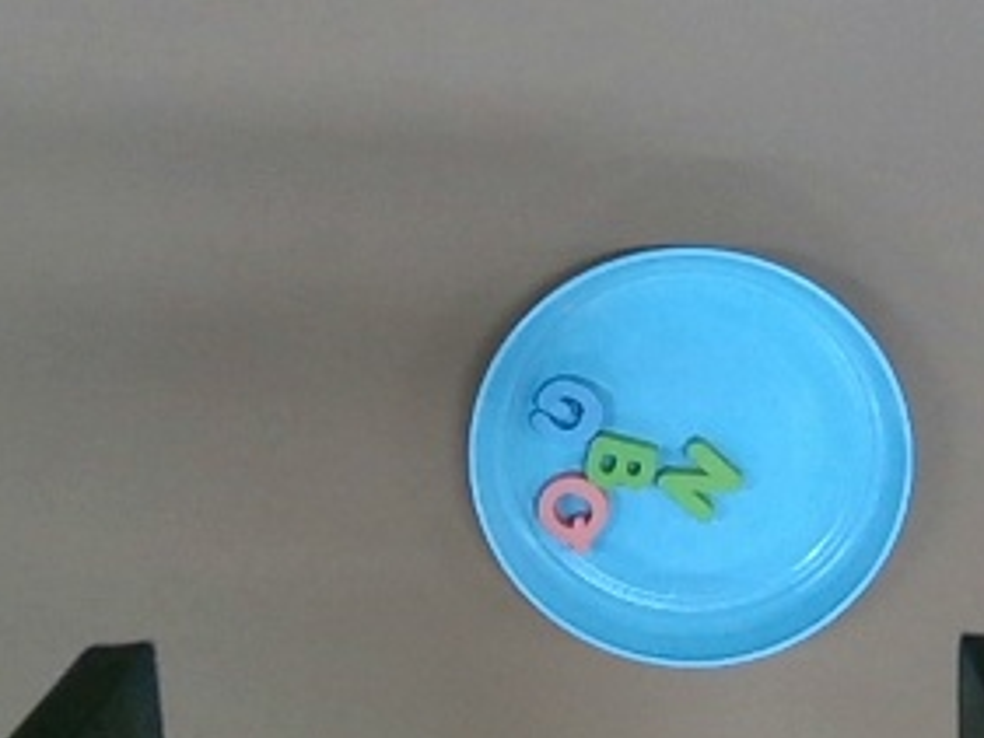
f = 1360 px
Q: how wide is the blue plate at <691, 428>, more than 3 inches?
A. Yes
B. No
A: A
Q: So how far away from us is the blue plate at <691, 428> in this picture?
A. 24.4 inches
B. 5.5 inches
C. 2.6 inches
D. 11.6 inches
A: A
